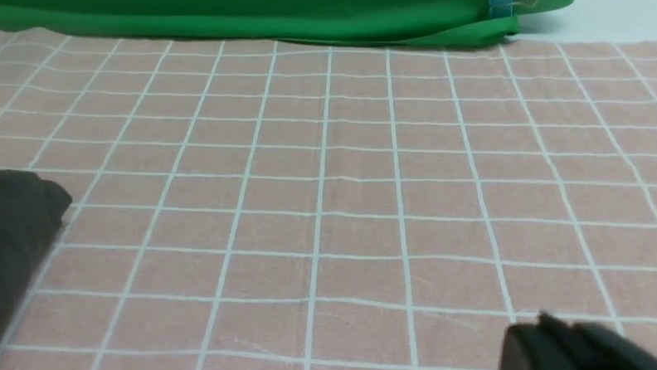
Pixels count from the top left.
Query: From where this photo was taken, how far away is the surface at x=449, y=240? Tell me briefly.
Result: It's 42.5cm away.
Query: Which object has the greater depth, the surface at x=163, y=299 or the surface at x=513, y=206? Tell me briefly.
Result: The surface at x=513, y=206.
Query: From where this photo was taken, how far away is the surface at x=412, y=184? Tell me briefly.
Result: The camera is 47.4cm from the surface at x=412, y=184.
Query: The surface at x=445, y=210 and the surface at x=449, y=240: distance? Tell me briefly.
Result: 3.0cm
